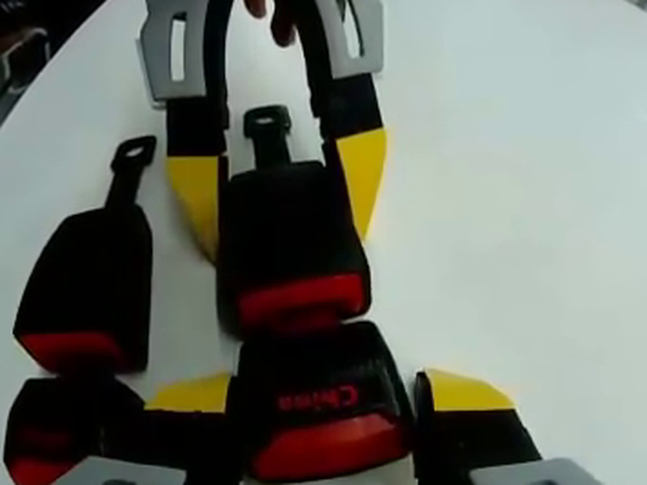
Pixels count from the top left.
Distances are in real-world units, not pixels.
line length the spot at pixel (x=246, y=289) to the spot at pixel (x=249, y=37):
30.7 centimetres.
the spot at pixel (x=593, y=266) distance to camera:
15.1 centimetres.
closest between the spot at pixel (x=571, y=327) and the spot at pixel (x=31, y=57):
The spot at pixel (x=571, y=327).
